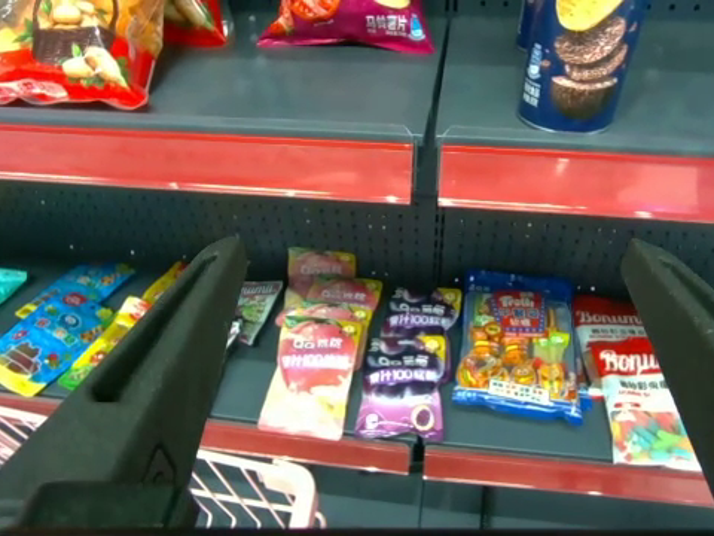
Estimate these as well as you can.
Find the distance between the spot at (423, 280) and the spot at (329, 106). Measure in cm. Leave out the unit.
45.8
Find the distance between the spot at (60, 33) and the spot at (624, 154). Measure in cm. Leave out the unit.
41.8
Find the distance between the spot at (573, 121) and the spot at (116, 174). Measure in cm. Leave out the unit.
32.8
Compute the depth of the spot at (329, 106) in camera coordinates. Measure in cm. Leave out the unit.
36.8
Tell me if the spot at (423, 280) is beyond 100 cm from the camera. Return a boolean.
False
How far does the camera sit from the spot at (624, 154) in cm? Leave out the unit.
29.4
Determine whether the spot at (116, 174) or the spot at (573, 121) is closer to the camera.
spot at (573, 121)
